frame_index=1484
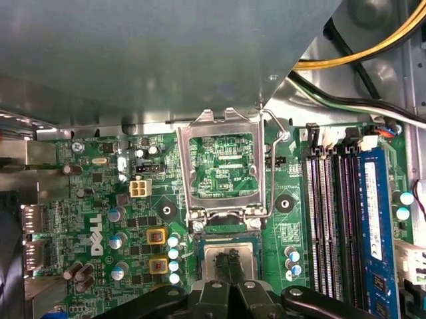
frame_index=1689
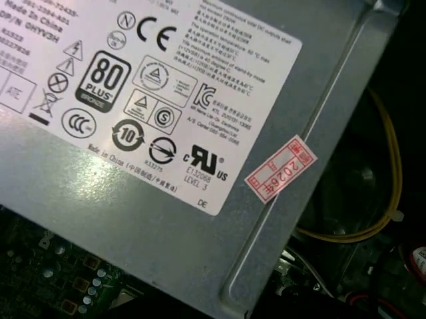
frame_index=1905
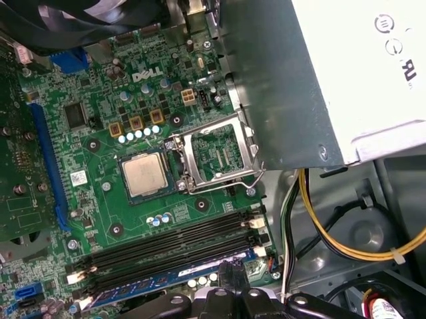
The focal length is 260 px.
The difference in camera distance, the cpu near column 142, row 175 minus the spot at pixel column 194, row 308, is 12.0 centimetres.
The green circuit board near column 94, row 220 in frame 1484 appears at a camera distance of 16.9 centimetres.
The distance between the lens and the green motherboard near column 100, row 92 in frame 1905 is 23.2 centimetres.
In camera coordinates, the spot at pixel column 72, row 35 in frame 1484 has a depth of 6.5 centimetres.
